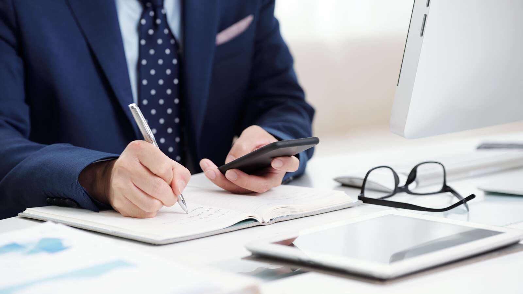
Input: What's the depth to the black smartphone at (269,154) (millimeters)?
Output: ~808 millimeters
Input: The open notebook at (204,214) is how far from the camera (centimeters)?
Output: ~75.7 centimeters
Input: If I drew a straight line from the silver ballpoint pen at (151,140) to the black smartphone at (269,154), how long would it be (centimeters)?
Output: ~12.3 centimeters
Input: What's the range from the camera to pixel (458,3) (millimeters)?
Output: ~846 millimeters
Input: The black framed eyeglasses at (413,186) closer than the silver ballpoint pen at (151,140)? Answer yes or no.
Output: no
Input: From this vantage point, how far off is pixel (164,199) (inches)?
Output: ~29.5 inches
